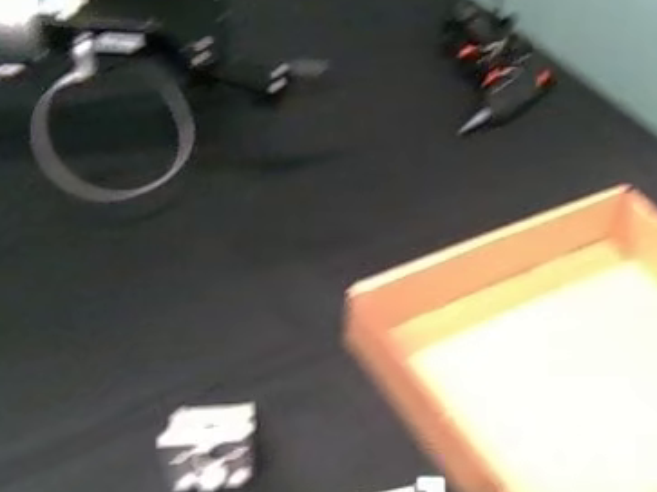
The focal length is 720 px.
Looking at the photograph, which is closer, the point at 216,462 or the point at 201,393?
the point at 216,462

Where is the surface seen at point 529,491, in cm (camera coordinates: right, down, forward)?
(9.4, 11.5, 32.2)

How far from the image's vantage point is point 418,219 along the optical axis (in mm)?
463

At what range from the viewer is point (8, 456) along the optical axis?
1.072 ft

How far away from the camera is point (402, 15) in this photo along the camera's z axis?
2.223 ft

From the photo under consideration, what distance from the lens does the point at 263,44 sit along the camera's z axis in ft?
2.029

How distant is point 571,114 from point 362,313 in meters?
0.312

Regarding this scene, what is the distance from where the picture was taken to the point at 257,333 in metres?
0.386

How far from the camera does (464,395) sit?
0.360 meters

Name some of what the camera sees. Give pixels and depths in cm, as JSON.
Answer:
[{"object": "box wall", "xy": [487, 243], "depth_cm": 39.2}]

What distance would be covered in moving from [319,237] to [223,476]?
0.174 meters

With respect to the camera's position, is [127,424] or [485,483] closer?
[485,483]

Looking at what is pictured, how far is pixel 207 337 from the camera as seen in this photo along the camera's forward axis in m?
0.383

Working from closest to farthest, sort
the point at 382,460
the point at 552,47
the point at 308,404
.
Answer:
the point at 382,460 → the point at 308,404 → the point at 552,47

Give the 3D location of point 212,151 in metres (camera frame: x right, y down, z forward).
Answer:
(-0.079, -0.065, 0.503)

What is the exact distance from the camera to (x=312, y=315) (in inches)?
15.64

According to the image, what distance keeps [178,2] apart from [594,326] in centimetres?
29.4

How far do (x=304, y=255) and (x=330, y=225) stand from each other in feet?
0.106
